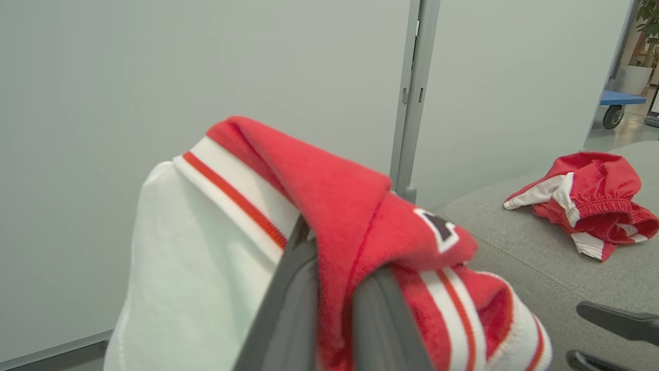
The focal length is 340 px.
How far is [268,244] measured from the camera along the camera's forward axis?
0.325ft

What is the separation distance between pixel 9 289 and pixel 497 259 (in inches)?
29.01

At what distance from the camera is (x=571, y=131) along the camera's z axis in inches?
47.83

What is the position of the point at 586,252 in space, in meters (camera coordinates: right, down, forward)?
(0.335, 0.088, 0.432)

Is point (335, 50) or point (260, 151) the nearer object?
point (260, 151)

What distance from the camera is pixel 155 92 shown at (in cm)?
49.5

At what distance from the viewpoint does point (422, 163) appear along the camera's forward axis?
87.5 cm

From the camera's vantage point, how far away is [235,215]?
105 millimetres

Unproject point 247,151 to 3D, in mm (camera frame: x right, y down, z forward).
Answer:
(-27, -11, 111)

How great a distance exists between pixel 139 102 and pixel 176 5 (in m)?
0.15

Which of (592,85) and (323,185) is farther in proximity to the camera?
(592,85)

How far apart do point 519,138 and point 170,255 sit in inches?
45.75

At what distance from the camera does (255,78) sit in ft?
1.87

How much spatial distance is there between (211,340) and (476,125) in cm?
95.6

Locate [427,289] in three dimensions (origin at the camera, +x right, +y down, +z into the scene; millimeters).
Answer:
(25, 26, 84)

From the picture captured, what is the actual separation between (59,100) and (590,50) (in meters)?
1.43

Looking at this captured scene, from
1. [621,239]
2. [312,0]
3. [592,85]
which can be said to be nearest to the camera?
[621,239]

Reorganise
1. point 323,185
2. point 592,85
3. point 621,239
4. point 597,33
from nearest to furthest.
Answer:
1. point 323,185
2. point 621,239
3. point 597,33
4. point 592,85

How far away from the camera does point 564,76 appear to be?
1.06 meters

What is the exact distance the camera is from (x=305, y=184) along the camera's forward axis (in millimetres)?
90

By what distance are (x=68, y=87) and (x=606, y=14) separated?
4.797 ft

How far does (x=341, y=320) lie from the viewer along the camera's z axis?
2.93 inches

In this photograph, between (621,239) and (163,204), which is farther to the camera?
(621,239)
